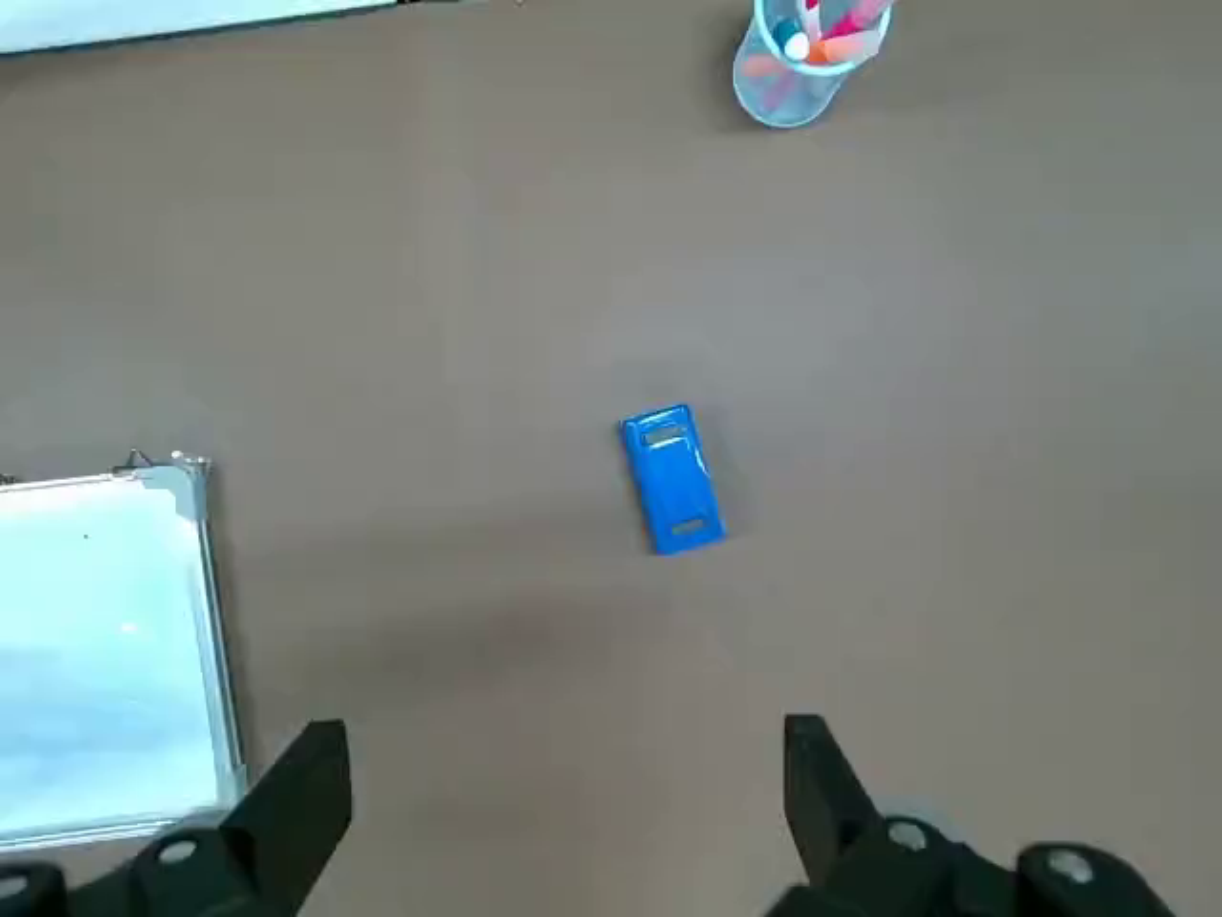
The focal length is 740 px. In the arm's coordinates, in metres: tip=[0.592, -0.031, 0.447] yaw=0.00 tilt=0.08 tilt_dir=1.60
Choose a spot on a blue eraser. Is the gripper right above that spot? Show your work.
Blue eraser: pixel (671, 478)
Where the gripper would land: (606, 511)
Gap right in the picture ≈ 0.049 m
Gap up in the picture ≈ 0.028 m
Picture right, in the arm's axes = (cos(yaw), sin(yaw)) = (cos(0.00), sin(0.00)) = (1.000, 0.000)
Picture up, in the arm's axes = (-sin(yaw), cos(yaw)) = (0.000, 1.000)
Move = gap right · picture right + gap up · picture up = 0.049 · (1.000, 0.000) + 0.028 · (0.000, 1.000) = (0.049, 0.028) m
Goal = tip + move = (0.592, -0.031) + (0.049, 0.028) = (0.641, -0.003) m
Length of the move = √(0.049² + 0.028²) = 0.056 m
Lined up (within 0.02 m)? 0.056 ≥ 0.02, so no
